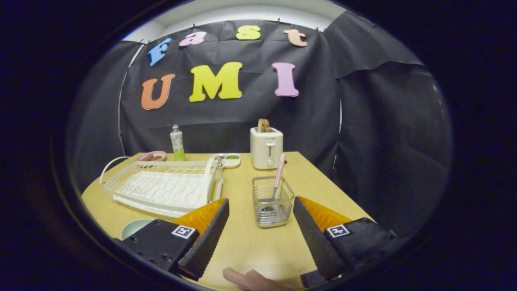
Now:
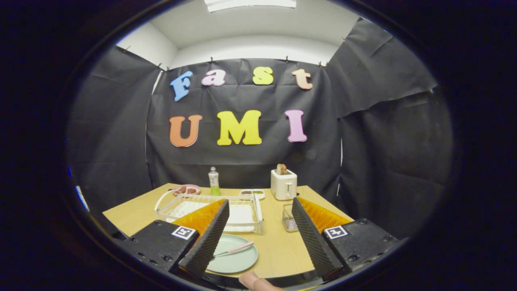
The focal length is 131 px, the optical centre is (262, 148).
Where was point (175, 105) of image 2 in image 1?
[150, 70]
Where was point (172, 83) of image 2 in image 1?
[150, 52]
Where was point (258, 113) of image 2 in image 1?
[239, 64]
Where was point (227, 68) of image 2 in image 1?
[209, 29]
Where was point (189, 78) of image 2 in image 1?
[167, 44]
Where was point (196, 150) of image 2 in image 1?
[167, 111]
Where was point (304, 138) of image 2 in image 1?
[296, 93]
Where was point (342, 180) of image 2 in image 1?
[340, 150]
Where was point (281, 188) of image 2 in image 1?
[261, 150]
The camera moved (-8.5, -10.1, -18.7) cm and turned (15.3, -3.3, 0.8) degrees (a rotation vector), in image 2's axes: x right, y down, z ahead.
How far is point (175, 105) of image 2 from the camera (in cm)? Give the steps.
In image 1: (150, 70)
Lens distortion: too large to triangulate
Estimated depth ≈ 90.8 cm
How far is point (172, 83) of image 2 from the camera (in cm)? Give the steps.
In image 1: (150, 52)
Lens distortion: too large to triangulate
Estimated depth ≈ 89.0 cm
